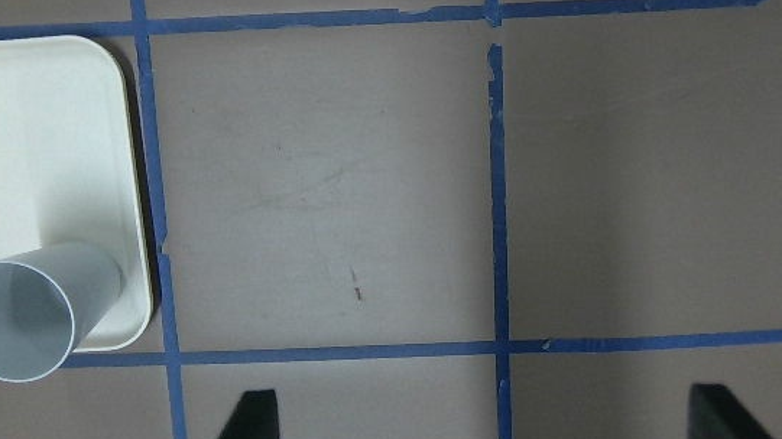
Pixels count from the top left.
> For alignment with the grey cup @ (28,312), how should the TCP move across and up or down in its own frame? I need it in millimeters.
Left: 286 millimeters / down: 79 millimeters.
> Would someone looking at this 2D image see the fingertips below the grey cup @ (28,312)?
Yes.
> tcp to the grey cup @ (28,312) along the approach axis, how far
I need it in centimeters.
28.6 centimeters.
